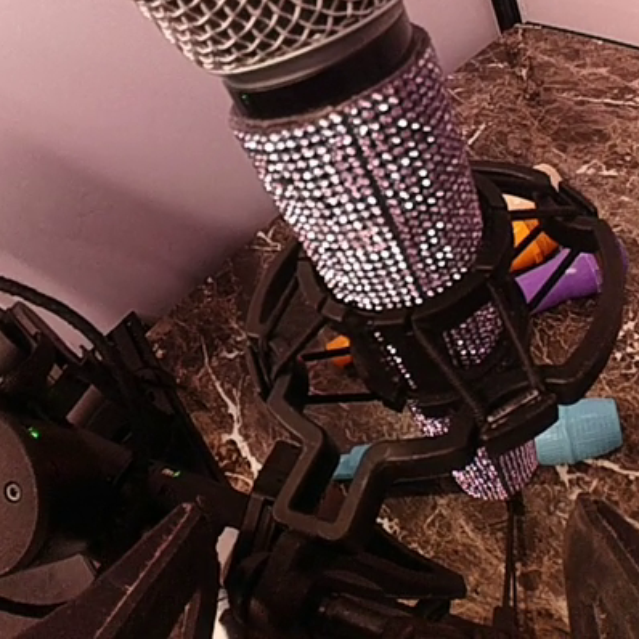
In the wrist camera frame, the gripper points at the microphone @ (358, 183) by going up.
For the fingertips to be even with the microphone @ (358, 183), the arm must advance 3 cm.
